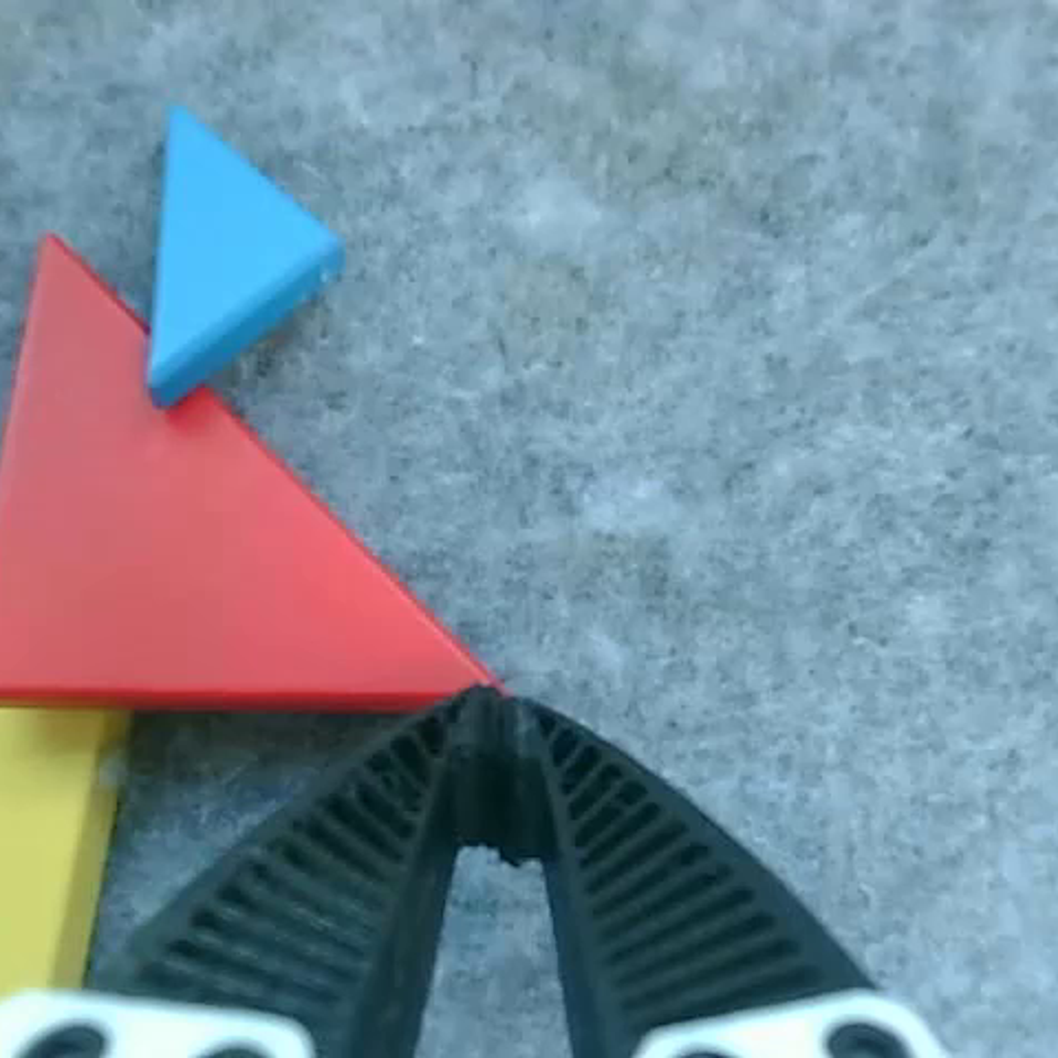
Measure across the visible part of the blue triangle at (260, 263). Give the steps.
Physical span ~ 2.4 cm
Edges: (157, 255), (337, 270)
Span in the image = sqrt((337 - 157)**2 + (270 - 255)**2) = 181 px
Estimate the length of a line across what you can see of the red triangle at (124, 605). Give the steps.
Physical span ~ 4.1 cm
Edges: (32, 698), (273, 456)
Span in the image = sqrt((273 - 32)**2 + (698 - 456)**2) = 342 px
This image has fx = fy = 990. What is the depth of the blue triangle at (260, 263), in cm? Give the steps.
Distance = focal length * physical span / span in the image = 990 * 2.4 / 181 = 13.1 cm
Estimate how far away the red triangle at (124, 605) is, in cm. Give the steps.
Distance = focal length * physical span / span in the image = 990 * 4.1 / 342 = 11.9 cm
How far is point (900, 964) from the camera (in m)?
0.12
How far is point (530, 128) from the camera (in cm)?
14.5
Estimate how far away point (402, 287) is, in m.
0.14
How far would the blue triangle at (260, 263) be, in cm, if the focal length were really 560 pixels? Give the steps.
Distance = focal length * physical span / span in the image = 560 * 2.4 / 181 = 7.4 cm
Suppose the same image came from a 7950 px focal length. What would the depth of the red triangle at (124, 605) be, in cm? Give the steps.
Distance = focal length * physical span / span in the image = 7950 * 4.1 / 342 = 95.3 cm
